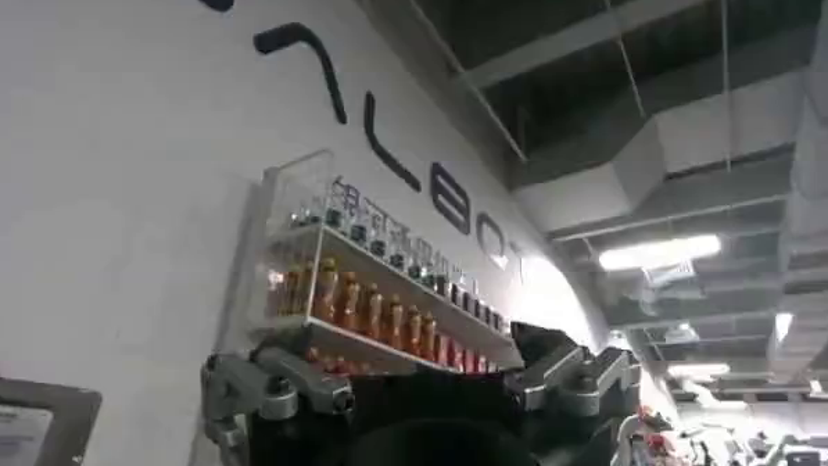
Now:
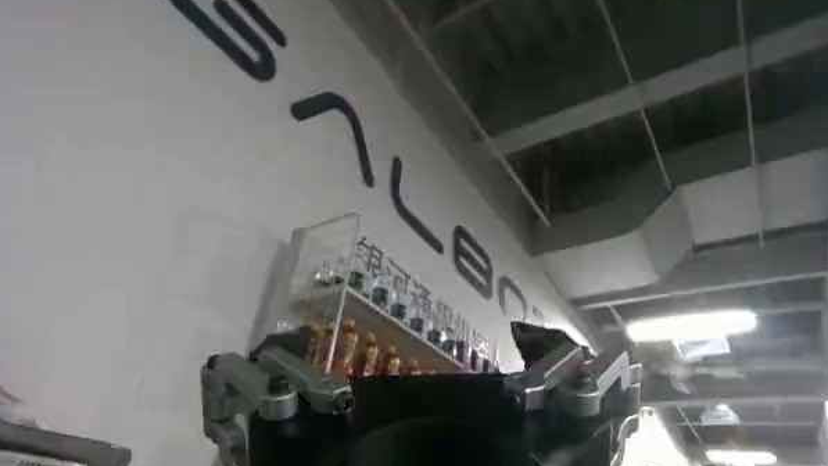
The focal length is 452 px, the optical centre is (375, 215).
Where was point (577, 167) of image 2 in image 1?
[553, 99]
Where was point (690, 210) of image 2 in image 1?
[663, 139]
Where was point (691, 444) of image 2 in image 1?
[654, 361]
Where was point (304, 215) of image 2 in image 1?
[275, 155]
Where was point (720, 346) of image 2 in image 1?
[685, 269]
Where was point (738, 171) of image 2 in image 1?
[711, 98]
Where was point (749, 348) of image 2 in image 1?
[712, 271]
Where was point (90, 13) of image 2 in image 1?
out of view
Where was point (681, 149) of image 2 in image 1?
[655, 77]
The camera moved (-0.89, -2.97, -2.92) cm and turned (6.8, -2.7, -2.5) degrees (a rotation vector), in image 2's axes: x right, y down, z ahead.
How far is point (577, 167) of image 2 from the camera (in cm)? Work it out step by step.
In image 1: (553, 99)
Lens distortion: small
Without the rotation = (553, 99) rotated by (-6.8, 2.7, 2.5) degrees = (578, 161)
Parallax in y = 161 - 167 = -6 px, too small to triangulate
Depth ~ 273.1 cm
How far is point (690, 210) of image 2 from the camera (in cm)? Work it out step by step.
In image 1: (663, 139)
Lens distortion: small
Without the rotation = (663, 139) rotated by (-6.8, 2.7, 2.5) degrees = (692, 205)
Parallax in y = 205 - 210 = -5 px, too small to triangulate
Depth ~ 248.9 cm
